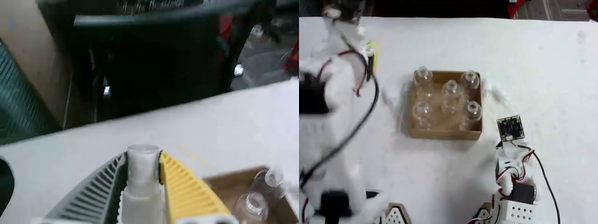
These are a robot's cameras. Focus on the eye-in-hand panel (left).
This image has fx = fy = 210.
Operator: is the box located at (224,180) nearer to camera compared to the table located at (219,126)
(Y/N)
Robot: Y.
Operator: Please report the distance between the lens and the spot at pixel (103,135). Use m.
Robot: The depth is 0.47 metres.
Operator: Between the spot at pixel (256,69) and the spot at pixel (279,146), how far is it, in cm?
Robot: My estimate is 131 centimetres.
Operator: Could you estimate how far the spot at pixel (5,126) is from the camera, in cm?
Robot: I'd estimate 68 centimetres.
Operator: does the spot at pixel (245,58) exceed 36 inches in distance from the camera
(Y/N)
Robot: Y.
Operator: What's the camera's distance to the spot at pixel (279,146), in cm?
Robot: It's about 39 centimetres away.
